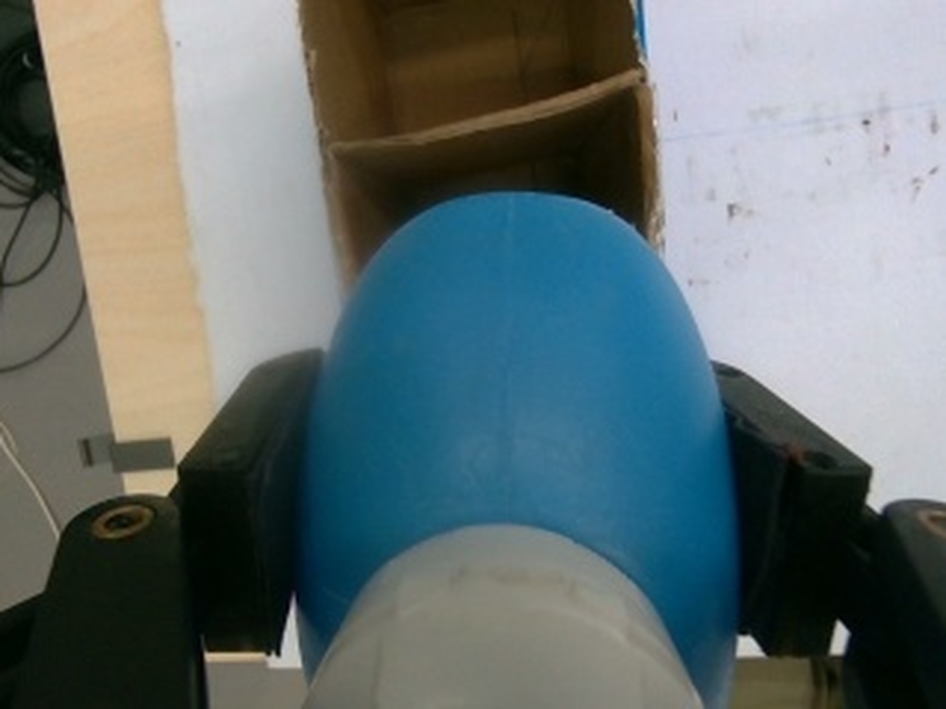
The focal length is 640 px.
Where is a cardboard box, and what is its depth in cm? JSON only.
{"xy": [483, 96], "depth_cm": 34.0}
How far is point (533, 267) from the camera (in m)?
0.084
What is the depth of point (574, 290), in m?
0.083
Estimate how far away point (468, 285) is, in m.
0.083
